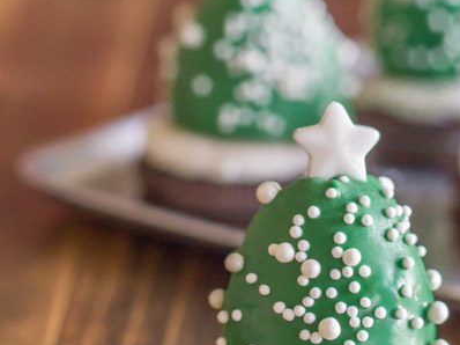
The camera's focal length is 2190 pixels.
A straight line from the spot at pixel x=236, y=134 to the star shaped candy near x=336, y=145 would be 11.0 cm long.
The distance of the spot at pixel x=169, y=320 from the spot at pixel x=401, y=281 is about 8.6 cm.
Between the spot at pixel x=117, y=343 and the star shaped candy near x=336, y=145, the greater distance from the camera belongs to the spot at pixel x=117, y=343.
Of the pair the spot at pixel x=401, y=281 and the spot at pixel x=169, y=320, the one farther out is the spot at pixel x=169, y=320.
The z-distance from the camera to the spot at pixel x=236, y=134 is 44.2 cm.
